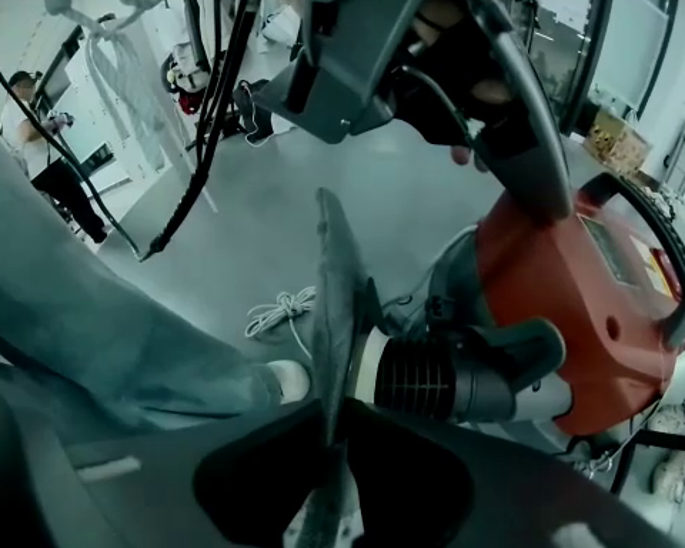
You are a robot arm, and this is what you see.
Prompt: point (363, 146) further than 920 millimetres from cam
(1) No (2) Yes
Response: 2

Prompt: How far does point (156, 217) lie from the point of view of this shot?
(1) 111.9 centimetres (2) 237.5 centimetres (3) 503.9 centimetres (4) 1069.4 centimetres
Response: 1

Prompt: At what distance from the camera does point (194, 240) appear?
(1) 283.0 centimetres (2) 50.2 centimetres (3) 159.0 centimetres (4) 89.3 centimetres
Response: 4

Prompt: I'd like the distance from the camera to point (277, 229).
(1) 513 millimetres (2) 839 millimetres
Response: 2

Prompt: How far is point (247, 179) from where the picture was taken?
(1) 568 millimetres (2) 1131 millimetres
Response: 2

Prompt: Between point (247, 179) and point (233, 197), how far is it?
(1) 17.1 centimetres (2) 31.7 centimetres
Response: 1

